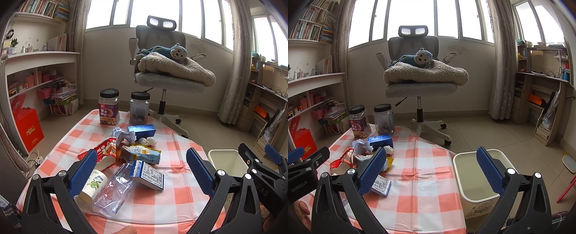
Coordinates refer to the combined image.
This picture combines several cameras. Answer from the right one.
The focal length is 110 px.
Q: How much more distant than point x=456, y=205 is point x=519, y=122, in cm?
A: 100.4 cm.
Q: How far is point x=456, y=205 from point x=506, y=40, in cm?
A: 161.4 cm.
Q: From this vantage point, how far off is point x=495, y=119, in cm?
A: 128.0 cm.
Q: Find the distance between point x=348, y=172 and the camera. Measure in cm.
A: 5.8 cm.
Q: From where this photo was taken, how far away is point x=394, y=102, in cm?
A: 136.1 cm.
